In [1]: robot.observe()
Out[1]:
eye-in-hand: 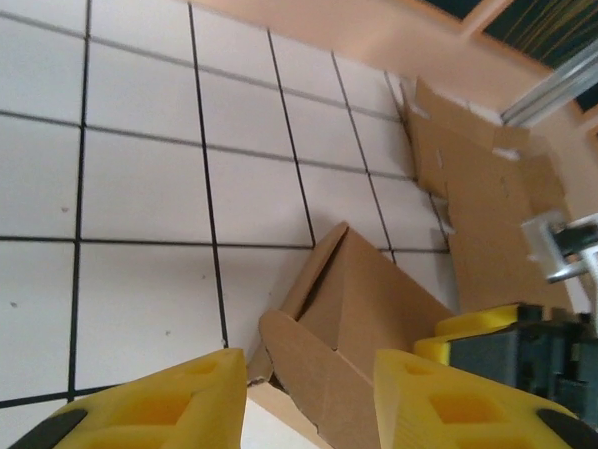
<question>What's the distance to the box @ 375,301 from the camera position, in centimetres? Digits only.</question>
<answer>28.2</answer>
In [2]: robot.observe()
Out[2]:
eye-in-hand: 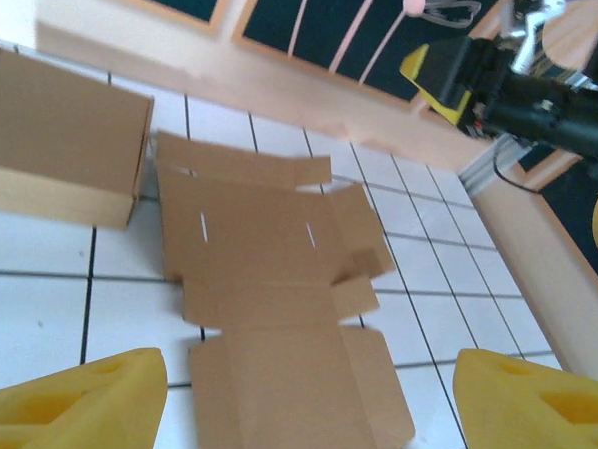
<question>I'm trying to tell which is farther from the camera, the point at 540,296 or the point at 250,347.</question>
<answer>point at 540,296</answer>
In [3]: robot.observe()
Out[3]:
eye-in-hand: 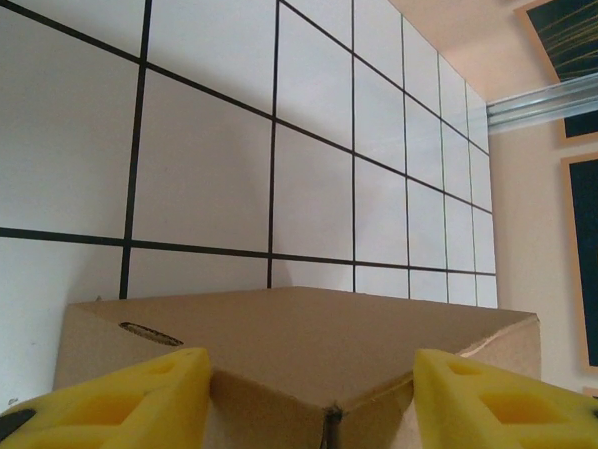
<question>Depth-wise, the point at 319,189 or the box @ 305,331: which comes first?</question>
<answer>box @ 305,331</answer>
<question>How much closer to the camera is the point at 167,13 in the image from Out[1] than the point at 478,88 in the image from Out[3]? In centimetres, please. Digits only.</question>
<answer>21.2</answer>
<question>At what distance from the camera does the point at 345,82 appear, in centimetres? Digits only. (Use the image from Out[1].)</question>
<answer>53.3</answer>
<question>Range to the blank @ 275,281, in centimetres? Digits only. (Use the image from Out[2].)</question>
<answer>45.4</answer>
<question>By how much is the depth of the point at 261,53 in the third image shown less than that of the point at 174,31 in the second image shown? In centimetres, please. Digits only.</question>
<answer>20.4</answer>
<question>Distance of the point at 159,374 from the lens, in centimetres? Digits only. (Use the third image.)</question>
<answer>7.8</answer>
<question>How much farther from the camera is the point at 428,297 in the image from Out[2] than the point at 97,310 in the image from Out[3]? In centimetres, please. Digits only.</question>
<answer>40.6</answer>
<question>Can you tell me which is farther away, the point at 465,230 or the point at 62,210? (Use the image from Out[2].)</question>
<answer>point at 465,230</answer>
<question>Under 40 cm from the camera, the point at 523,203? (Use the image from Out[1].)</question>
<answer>no</answer>
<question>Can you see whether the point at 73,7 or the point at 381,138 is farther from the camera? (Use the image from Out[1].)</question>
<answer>point at 381,138</answer>
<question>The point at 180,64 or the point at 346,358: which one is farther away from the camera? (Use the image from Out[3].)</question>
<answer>point at 180,64</answer>
